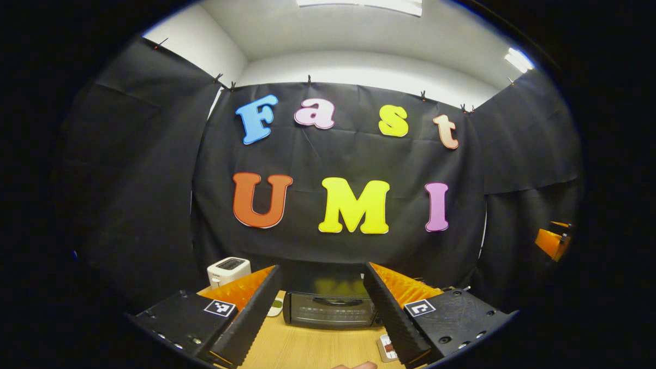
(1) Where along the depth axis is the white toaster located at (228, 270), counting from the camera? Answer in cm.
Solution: 48.6 cm
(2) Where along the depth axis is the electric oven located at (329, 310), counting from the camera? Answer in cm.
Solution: 37.8 cm
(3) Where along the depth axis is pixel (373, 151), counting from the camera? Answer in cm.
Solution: 87.8 cm
